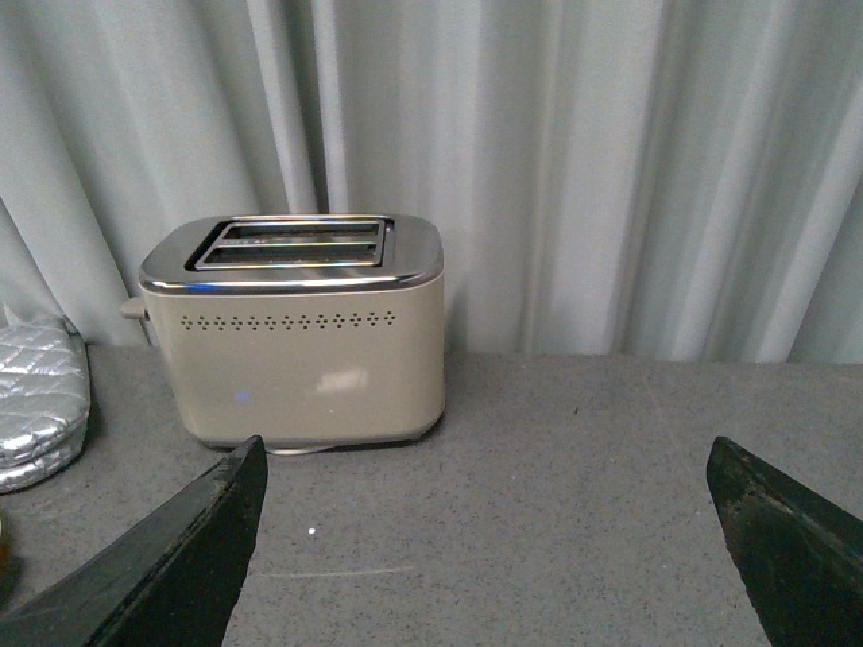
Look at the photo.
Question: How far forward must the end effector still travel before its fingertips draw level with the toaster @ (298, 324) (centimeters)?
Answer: Roughly 29.0 cm.

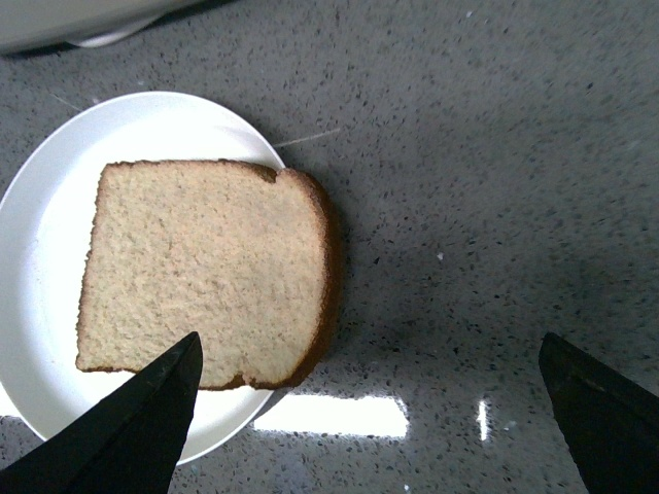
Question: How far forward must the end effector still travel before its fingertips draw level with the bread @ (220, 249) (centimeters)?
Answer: Roughly 8.2 cm.

